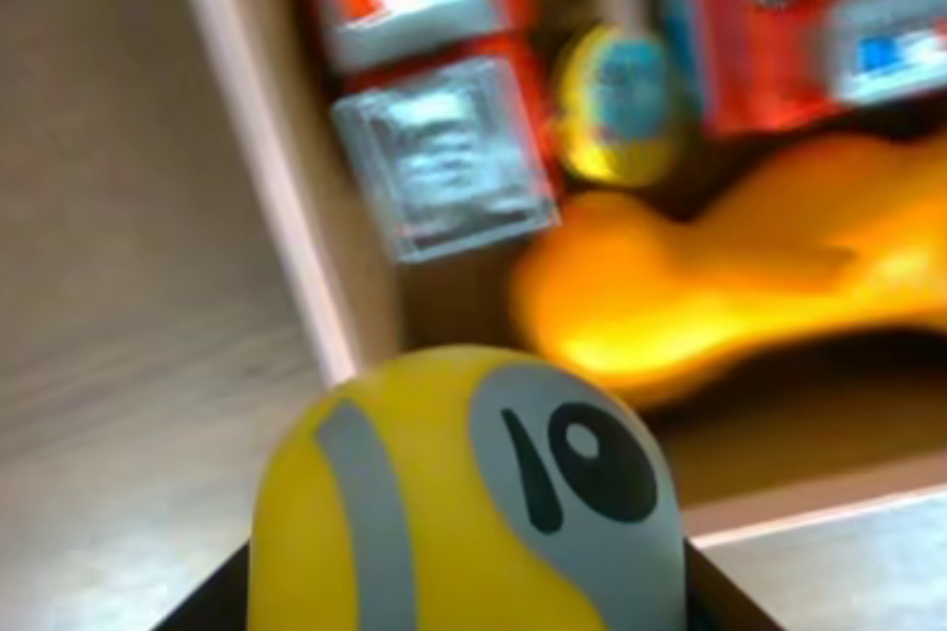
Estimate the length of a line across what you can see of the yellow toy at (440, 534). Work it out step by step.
True size ~ 4.4 cm
Edge pixels: (253, 534), (681, 534)
Size in the image = 681 - 253 = 428 px
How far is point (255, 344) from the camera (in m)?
0.295
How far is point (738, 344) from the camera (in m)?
0.224
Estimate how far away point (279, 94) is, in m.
0.182
